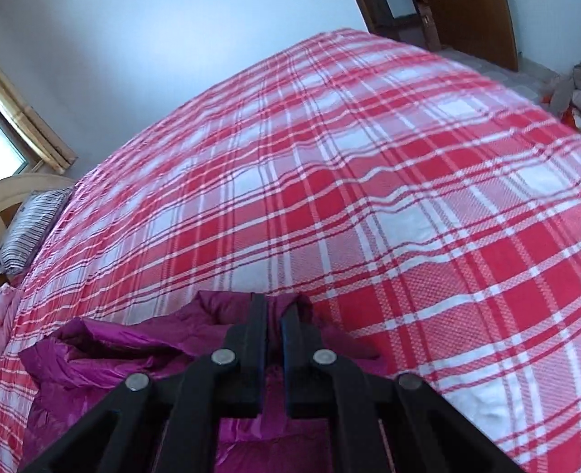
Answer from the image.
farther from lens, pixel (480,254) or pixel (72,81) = pixel (72,81)
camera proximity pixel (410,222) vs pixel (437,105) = pixel (410,222)
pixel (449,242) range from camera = 201 mm
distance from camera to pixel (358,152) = 326 mm
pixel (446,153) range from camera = 261 mm
